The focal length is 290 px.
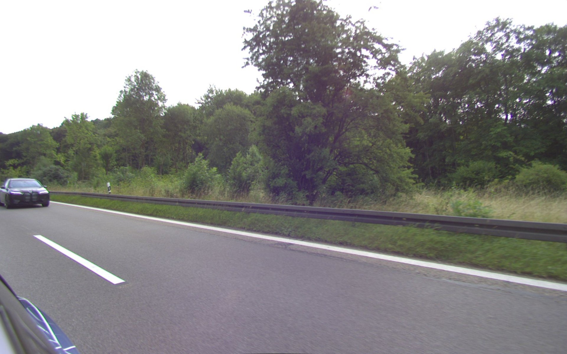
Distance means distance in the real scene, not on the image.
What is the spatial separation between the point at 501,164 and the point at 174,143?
203 ft

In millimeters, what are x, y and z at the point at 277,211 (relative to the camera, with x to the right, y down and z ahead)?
(-43, 1032, 8726)

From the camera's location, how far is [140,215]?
43.4ft

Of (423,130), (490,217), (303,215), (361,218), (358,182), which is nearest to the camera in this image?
(490,217)

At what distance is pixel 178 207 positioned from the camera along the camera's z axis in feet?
42.9

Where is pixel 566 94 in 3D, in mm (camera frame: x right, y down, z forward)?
(31350, -8668, 32141)

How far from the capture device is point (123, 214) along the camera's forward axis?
13346 millimetres

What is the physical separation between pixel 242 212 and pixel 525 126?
31.7 m

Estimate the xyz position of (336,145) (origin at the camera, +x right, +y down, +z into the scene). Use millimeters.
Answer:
(2424, -1252, 12370)

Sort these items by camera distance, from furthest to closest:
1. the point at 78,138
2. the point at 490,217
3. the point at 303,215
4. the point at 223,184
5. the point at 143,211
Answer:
the point at 78,138
the point at 223,184
the point at 143,211
the point at 303,215
the point at 490,217

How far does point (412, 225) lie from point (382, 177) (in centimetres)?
751

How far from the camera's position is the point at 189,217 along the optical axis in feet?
36.0

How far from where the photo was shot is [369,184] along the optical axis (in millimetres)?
11457

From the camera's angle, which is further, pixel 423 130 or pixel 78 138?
pixel 78 138

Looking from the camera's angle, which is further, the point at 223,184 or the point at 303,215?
the point at 223,184

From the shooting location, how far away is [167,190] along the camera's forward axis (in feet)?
62.1

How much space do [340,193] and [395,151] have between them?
2782mm

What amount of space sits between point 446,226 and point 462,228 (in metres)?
0.29

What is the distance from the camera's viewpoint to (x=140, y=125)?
52982mm

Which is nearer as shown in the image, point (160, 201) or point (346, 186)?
point (346, 186)

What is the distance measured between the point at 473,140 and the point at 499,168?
4.04m

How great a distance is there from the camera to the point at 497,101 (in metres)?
31.0

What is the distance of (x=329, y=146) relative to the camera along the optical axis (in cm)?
1277
